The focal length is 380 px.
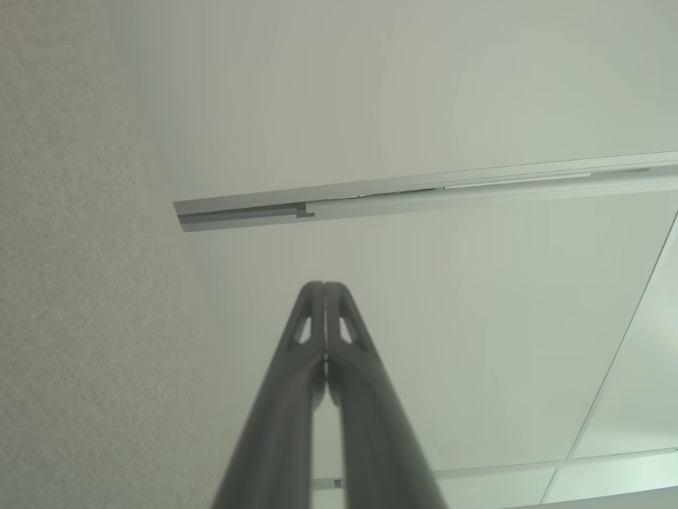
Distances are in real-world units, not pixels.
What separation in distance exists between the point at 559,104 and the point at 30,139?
795 mm

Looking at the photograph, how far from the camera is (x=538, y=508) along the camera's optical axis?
1.470m

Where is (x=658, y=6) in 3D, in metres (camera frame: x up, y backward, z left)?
(0.423, -0.642, -0.544)

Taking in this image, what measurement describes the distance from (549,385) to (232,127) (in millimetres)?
1088

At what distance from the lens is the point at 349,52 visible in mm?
620

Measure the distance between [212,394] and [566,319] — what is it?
91.9 centimetres

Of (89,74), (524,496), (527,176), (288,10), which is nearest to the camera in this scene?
(89,74)

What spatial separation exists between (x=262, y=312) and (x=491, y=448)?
91.9 cm

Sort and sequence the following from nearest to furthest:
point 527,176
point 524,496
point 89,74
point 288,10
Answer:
point 89,74 → point 288,10 → point 527,176 → point 524,496

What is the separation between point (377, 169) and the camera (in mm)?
724

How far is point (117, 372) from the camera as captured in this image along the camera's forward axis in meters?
0.234

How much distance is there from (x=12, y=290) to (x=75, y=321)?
0.143 feet

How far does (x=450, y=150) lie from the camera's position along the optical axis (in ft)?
2.382

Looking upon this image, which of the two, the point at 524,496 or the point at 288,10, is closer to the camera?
the point at 288,10

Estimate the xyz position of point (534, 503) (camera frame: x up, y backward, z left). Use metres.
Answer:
(-0.976, -1.460, -0.767)

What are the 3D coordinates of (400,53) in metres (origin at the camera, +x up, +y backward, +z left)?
(0.331, -0.637, -0.101)

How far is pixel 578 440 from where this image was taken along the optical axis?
1.251 meters

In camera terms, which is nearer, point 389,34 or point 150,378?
point 150,378

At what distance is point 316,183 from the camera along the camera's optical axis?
72.0 centimetres

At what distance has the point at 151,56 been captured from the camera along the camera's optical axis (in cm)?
57.3

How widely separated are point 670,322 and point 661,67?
2.243 feet

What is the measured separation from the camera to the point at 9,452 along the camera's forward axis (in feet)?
0.503

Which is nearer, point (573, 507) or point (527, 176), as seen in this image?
point (527, 176)
